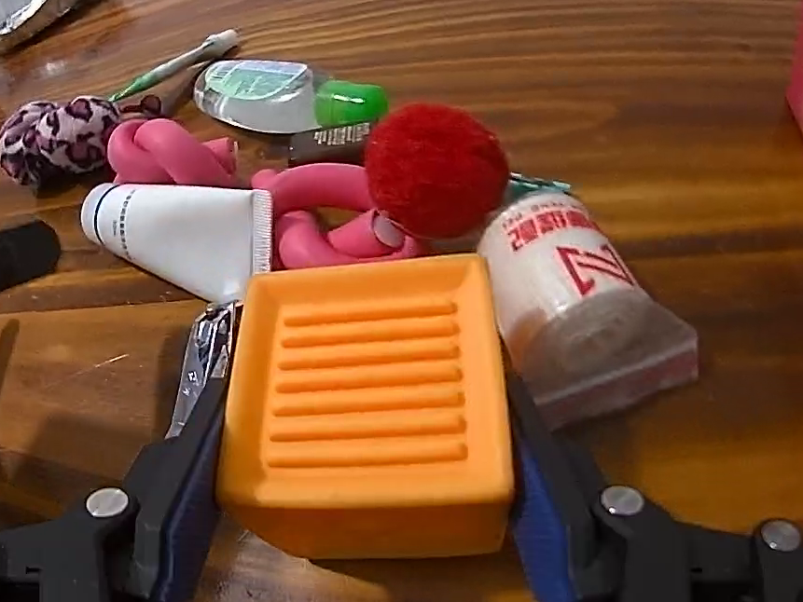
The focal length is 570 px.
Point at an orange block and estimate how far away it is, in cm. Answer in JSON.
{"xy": [366, 417], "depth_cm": 10.0}
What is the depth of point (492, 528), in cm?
9.6
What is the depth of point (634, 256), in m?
0.17
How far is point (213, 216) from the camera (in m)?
0.18
